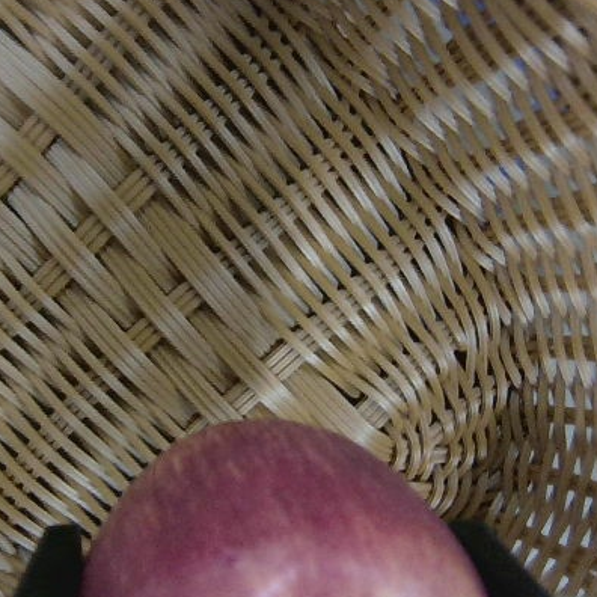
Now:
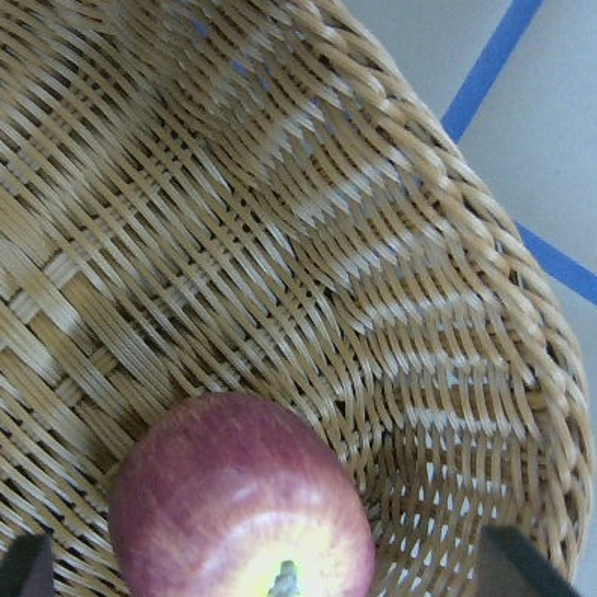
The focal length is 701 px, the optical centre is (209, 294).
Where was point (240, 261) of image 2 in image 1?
[347, 181]
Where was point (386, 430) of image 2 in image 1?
[513, 386]
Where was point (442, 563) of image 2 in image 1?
[584, 543]
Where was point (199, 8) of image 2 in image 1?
out of view
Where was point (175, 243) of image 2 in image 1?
[271, 158]
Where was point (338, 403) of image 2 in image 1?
[458, 353]
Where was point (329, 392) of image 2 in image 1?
[449, 340]
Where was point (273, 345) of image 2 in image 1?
[385, 283]
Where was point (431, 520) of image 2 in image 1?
[570, 492]
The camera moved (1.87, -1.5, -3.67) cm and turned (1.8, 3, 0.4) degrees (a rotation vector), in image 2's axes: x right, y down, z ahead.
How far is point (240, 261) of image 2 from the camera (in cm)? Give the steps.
In image 1: (347, 181)
Lens distortion: small
Without the rotation = (347, 181) rotated by (-1.8, -3, -0.4) degrees = (308, 204)
Disparity in x = 308 − 240 = 68 px
Pixels from centre = 308 − 209 = 99 px
Depth = (focal length × move right − pixels from centre × move ahead) ÷ disparity = (701 × 1.87 − 99 × (-3.67)) ÷ 68 = (1310.87 − (-363.33)) ÷ 68 = 1674.2 ÷ 68 = 24.6 cm
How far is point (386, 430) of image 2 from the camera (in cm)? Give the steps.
In image 1: (513, 386)
Lens distortion: small
Without the rotation = (513, 386) rotated by (-1.8, -3, -0.4) degrees = (472, 404)
Disparity in x = 472 − 386 = 86 px
Pixels from centre = 472 − 209 = 263 px
Depth = (focal length × move right − pixels from centre × move ahead) ÷ disparity = (701 × 1.87 − 263 × (-3.67)) ÷ 86 = (1310.87 − (-965.21)) ÷ 86 = 2276.08 ÷ 86 = 26.5 cm
